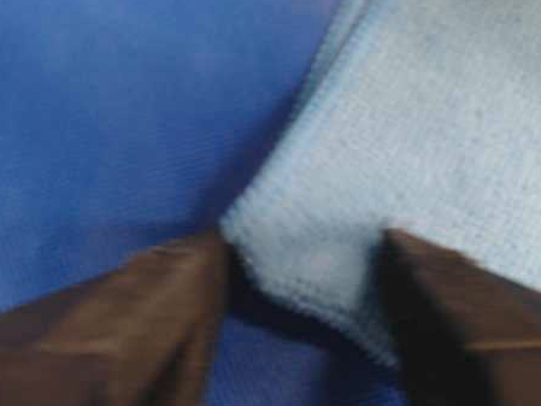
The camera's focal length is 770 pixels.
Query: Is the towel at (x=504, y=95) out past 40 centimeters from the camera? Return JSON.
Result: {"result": false}
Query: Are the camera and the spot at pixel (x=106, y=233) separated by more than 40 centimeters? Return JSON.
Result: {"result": false}
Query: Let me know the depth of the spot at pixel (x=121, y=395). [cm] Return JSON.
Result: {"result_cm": 10.1}
